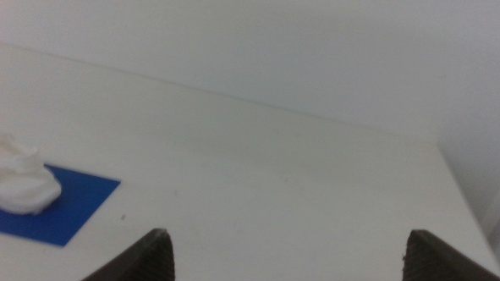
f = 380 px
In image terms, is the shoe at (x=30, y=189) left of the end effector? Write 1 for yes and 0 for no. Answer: 1
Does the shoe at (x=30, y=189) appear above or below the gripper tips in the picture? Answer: In the picture, the shoe at (x=30, y=189) is above the gripper tips.
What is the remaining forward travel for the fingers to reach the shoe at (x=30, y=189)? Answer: The shoe at (x=30, y=189): 0.201 m.
